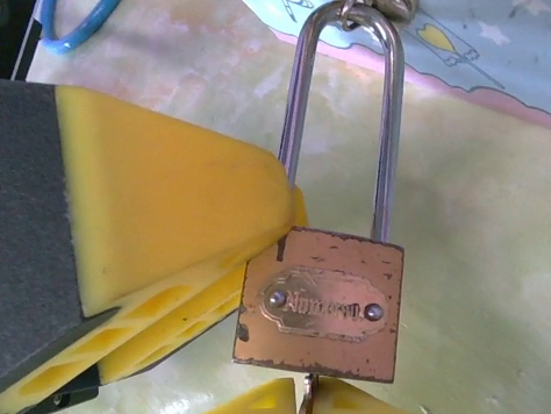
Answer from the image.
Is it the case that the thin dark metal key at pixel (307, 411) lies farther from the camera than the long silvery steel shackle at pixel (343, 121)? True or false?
False
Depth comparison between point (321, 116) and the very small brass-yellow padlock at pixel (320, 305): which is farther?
Point (321, 116)
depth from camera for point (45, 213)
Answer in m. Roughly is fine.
About 0.06 metres
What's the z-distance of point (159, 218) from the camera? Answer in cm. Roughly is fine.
About 7 centimetres
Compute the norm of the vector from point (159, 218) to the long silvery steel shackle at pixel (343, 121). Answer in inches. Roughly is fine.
About 4 inches
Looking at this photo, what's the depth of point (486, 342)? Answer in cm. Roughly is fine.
About 10 centimetres
